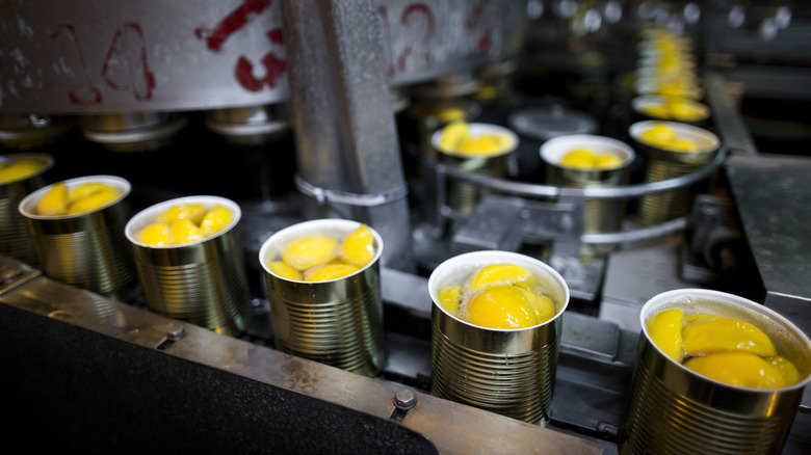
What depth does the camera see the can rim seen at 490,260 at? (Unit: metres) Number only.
0.500
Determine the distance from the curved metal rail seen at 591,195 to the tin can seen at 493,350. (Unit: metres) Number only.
0.286
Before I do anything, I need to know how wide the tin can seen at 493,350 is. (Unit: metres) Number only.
0.093
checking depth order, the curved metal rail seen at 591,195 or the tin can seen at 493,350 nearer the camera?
tin can
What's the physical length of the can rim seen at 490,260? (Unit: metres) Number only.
0.108
